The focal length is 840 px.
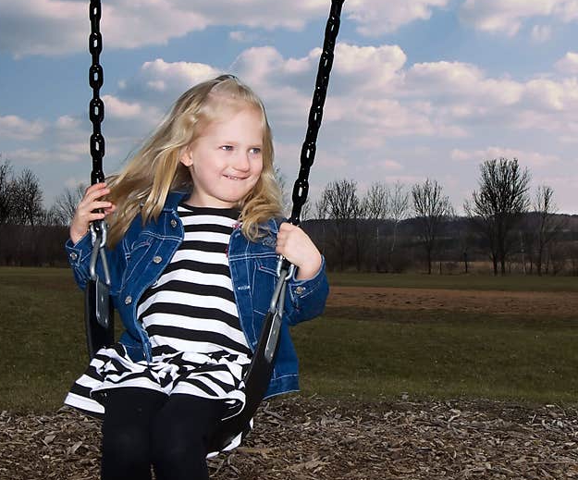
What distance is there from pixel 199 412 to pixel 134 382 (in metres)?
0.27

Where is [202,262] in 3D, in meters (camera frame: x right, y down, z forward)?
(-0.32, 0.08, 3.11)

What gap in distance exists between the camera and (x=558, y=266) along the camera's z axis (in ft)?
177

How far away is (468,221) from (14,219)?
30.4 metres

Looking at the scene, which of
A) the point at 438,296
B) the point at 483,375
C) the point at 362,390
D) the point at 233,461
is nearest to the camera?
the point at 233,461

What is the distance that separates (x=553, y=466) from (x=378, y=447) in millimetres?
1077

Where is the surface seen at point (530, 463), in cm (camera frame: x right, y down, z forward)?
(150, 139, 521)

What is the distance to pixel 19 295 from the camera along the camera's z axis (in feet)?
55.5

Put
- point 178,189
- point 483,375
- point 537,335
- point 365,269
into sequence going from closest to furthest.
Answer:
point 178,189 < point 483,375 < point 537,335 < point 365,269

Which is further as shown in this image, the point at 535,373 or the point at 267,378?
the point at 535,373

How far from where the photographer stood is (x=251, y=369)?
2.79 meters

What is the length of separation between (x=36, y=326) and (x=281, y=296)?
11597 millimetres

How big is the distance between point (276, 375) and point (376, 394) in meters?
4.94

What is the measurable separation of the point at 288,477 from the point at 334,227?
173 feet

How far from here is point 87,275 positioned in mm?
3232

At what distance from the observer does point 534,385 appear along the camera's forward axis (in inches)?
431

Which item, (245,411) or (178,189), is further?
(178,189)

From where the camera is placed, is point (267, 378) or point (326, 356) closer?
point (267, 378)

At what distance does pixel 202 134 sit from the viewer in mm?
3188

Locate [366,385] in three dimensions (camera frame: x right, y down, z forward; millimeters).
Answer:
(859, 1607, 9276)

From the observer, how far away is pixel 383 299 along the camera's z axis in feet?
82.9

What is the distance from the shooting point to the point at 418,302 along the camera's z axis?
24248 millimetres

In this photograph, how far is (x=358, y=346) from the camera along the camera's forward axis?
43.6 ft
